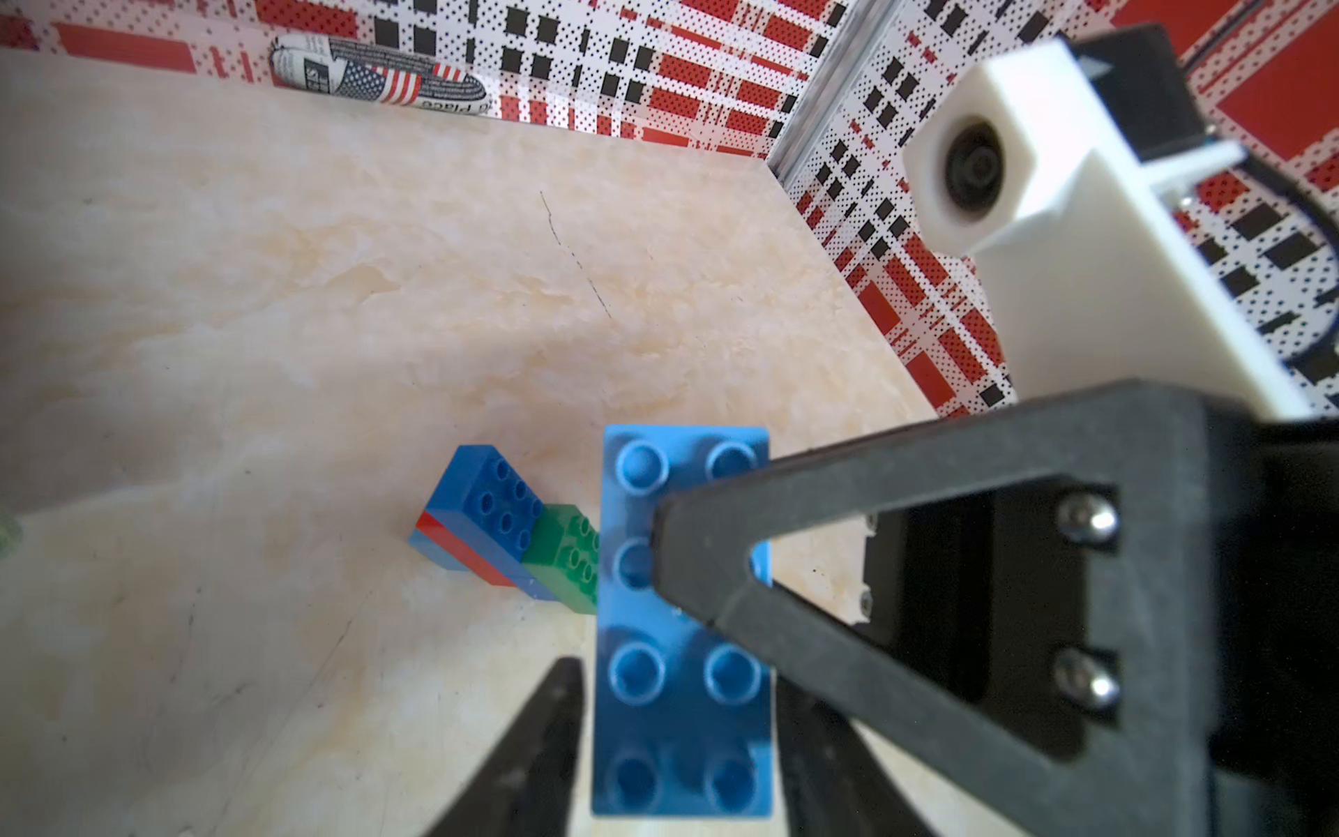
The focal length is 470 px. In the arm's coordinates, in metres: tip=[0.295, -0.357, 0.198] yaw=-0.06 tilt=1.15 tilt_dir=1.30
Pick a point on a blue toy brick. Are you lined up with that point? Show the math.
Blue toy brick: pixel (508, 530)
Spot straight below the gripper: (677, 679)
Offset right in the image ≈ -0.029 m
Offset up in the image ≈ 0.073 m
Image right, in the arm's axes = (cos(yaw), sin(yaw)) = (cos(-0.06), sin(-0.06)) = (0.998, -0.060)
Image up, in the arm's axes = (-sin(yaw), cos(yaw)) = (0.060, 0.998)
Move = offset right × image right + offset up × image up = -0.029 × (0.998, -0.060) + 0.073 × (0.060, 0.998) = (-0.025, 0.075) m
Goal = tip + move = (0.295, -0.357) + (-0.025, 0.075) = (0.270, -0.282) m
Distance to move = √((-0.025)² + 0.075²) = 0.079 m
Lined up (within 0.02 m)? 0.079 ≥ 0.02, so no
